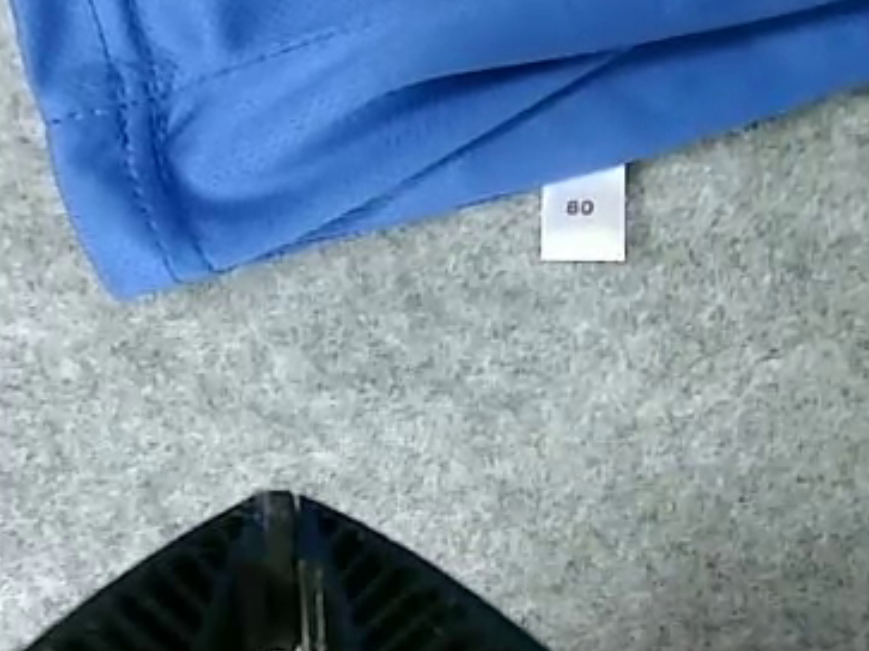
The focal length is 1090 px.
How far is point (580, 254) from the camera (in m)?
0.193
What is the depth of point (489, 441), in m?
0.205
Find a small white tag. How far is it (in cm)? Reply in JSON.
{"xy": [582, 209], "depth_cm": 19.0}
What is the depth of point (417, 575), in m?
0.114
